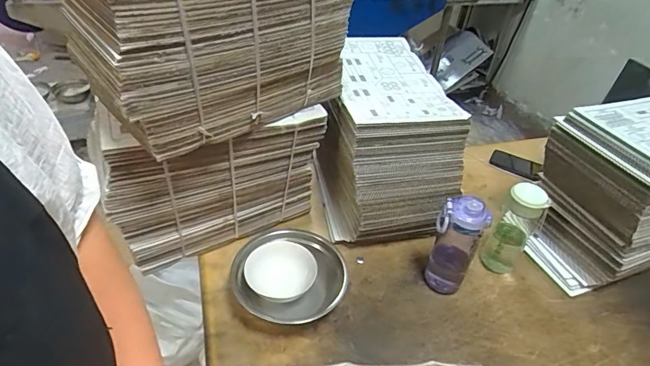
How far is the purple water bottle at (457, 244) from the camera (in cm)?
80.8
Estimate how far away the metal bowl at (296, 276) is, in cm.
79.6
